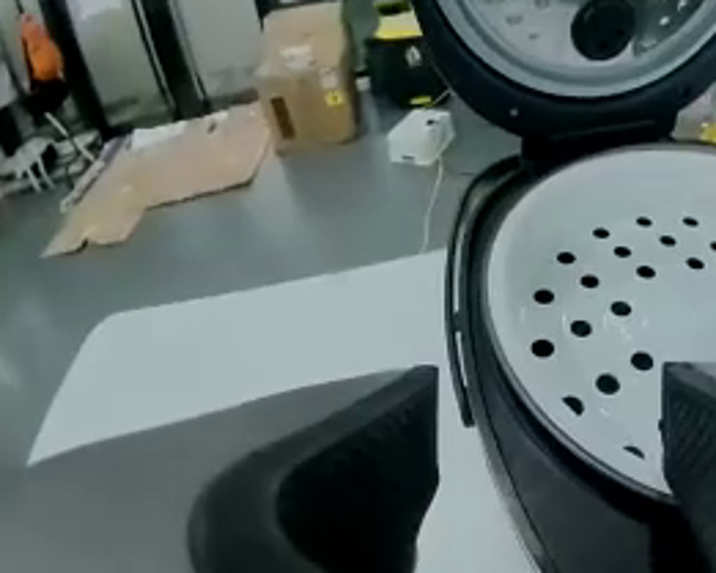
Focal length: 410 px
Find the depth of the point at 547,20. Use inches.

7.7 in

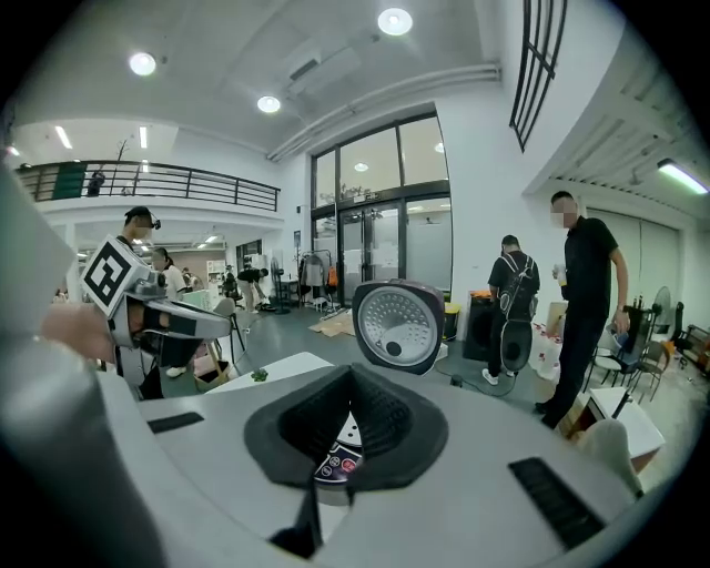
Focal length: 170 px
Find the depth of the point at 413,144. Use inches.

109.3 in

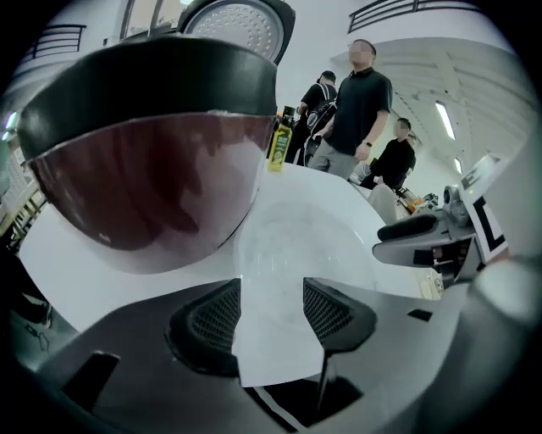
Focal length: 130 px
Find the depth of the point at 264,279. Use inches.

6.7 in

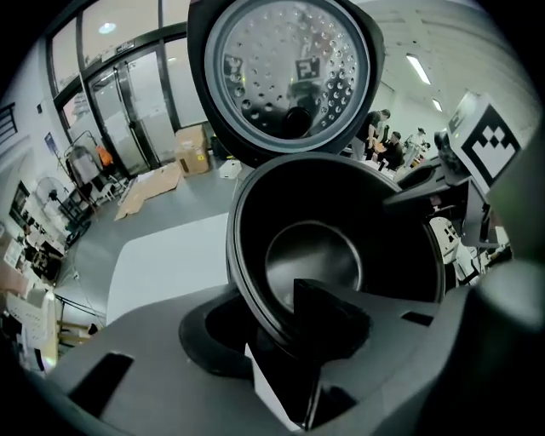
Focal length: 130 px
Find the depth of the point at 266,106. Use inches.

5.4 in

